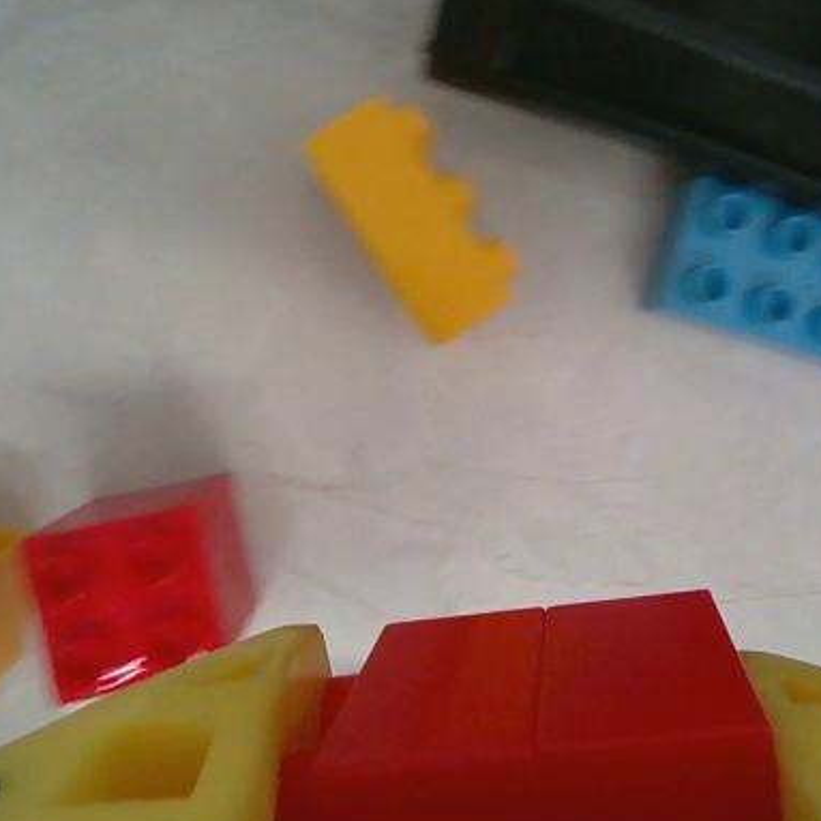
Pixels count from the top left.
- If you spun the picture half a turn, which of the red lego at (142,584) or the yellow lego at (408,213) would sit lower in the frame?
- The yellow lego.
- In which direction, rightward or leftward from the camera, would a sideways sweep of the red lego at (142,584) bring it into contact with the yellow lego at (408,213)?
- Rightward.
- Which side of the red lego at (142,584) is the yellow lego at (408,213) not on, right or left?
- Left.
